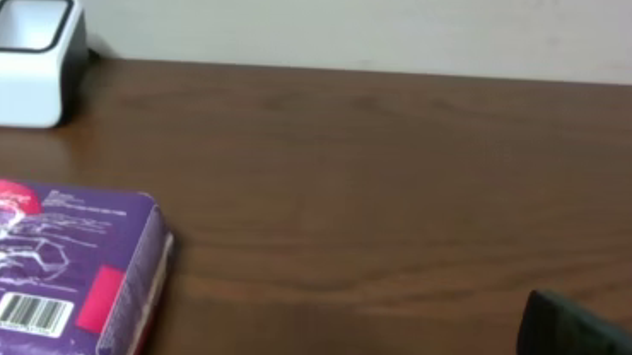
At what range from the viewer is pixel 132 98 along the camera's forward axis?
508 mm

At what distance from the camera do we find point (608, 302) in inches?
13.77

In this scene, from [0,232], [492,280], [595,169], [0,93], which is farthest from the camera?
[595,169]

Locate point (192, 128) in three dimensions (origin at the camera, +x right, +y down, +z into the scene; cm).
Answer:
(-10.8, -4.2, 46.9)

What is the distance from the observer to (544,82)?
605mm

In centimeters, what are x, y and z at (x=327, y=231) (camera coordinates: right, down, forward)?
(0.6, 3.5, 37.7)

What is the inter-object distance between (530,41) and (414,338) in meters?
0.387

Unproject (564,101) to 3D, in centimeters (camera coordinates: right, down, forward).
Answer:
(23.5, -7.4, 56.9)

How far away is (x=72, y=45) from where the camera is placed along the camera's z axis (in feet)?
1.489

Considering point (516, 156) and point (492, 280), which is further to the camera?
point (516, 156)

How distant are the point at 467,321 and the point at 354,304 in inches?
2.41

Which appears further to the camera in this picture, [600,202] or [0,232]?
[600,202]

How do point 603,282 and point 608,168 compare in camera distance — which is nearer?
point 603,282

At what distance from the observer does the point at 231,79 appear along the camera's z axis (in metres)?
0.555

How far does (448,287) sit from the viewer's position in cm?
34.6

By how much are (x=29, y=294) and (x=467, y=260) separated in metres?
0.257

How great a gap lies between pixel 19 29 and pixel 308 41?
0.280m

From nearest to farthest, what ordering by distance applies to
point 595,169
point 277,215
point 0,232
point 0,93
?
point 0,232 < point 277,215 < point 0,93 < point 595,169

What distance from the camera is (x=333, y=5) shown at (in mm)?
552

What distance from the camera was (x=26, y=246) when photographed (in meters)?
0.251

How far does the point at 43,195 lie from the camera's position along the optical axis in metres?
0.285

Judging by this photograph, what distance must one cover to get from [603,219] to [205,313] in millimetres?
283

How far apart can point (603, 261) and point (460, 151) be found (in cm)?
13.7
